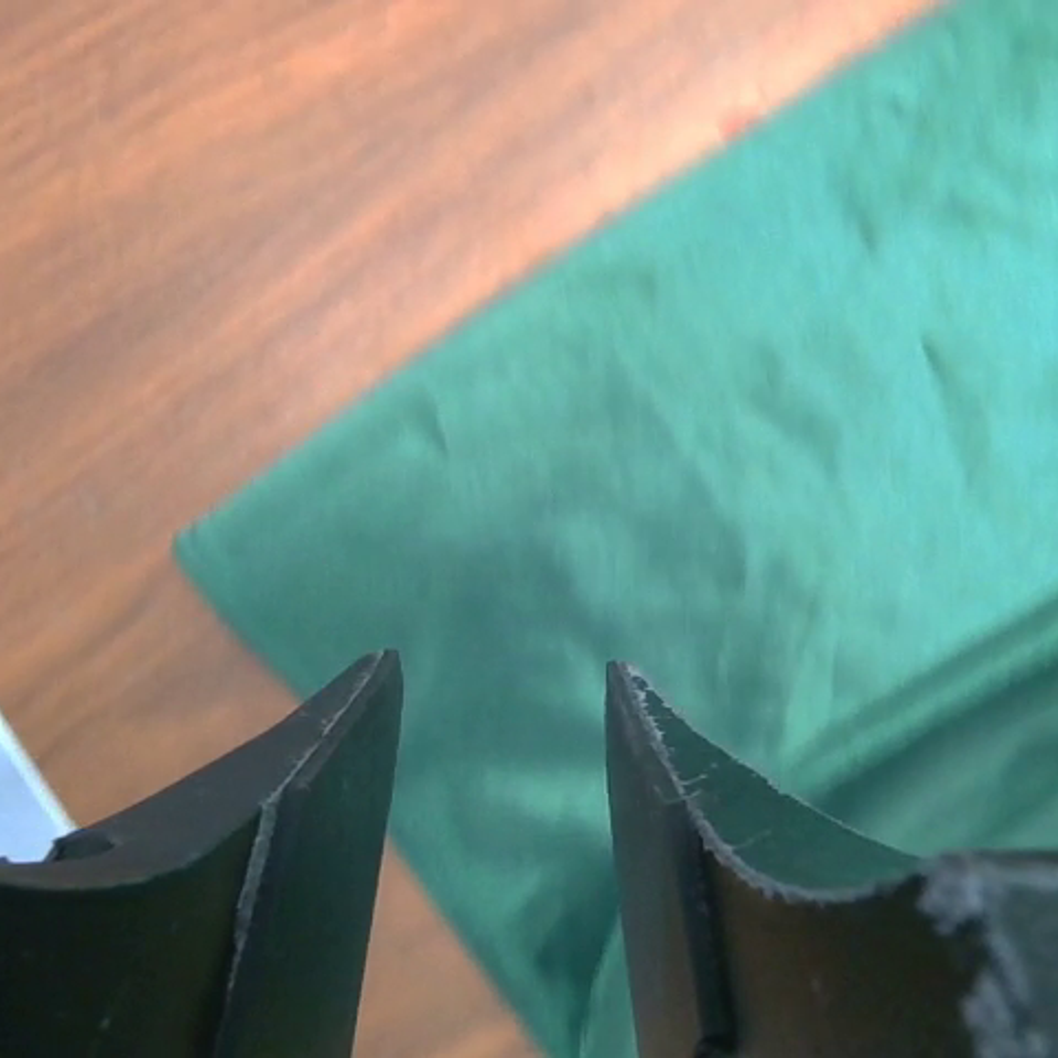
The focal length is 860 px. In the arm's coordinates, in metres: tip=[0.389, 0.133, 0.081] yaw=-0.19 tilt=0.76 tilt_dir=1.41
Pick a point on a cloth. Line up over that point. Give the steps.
Cloth: pixel (854, 441)
Going straight down, the gripper lands at: (519, 610)
Offset right in the picture ≈ 0.083 m
Offset up in the picture ≈ 0.043 m
Picture right, in the arm's axes = (cos(yaw), sin(yaw)) = (cos(-0.19), sin(-0.19)) = (0.982, -0.189)
Picture up, in the arm's axes = (-sin(yaw), cos(yaw)) = (0.189, 0.982)
Move = offset right × picture right + offset up × picture up = 0.083 × (0.982, -0.189) + 0.043 × (0.189, 0.982) = (0.090, 0.027) m
Target = tip + move = (0.389, 0.133) + (0.090, 0.027) = (0.479, 0.160) m
Length of the move = √(0.090² + 0.027²) = 0.094 m
Lined up before the move (within 0.02 m)? 0.094 ≥ 0.02, so no
